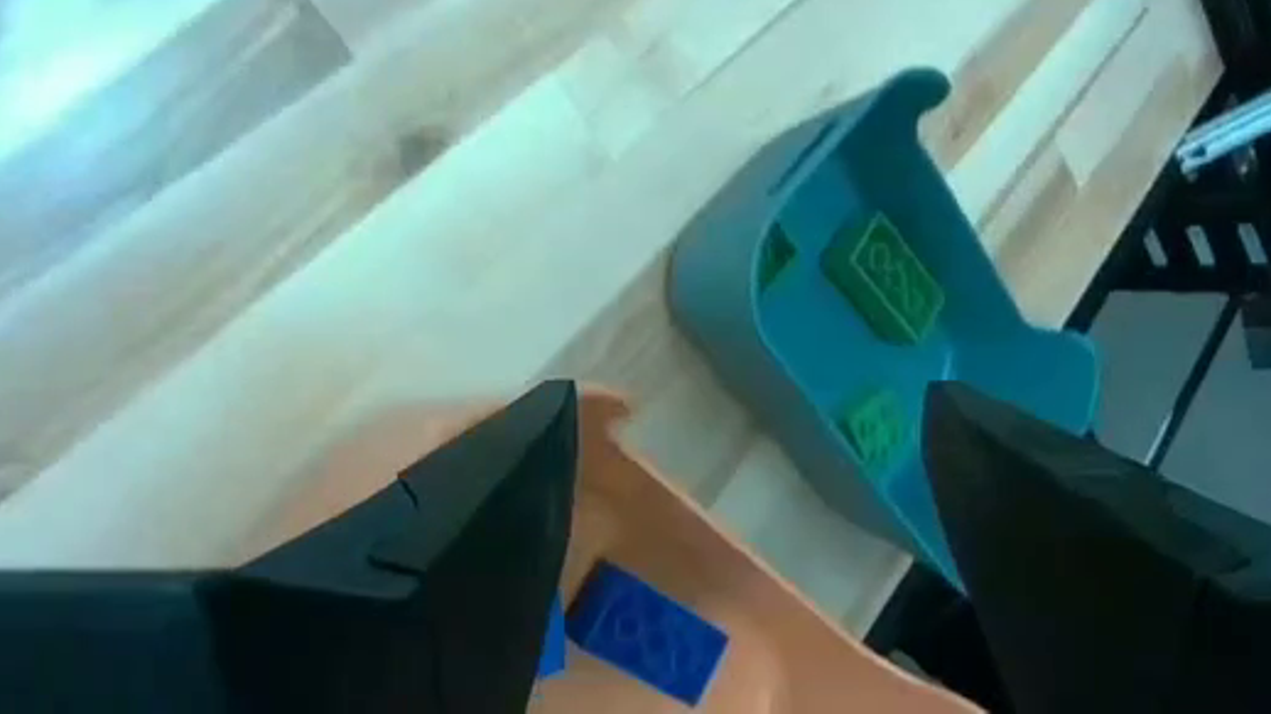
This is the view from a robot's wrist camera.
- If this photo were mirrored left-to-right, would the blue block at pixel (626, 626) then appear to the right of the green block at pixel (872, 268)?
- yes
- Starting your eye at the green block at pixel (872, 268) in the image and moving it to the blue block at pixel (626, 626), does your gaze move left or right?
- left
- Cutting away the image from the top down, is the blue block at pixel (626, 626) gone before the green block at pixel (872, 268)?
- no
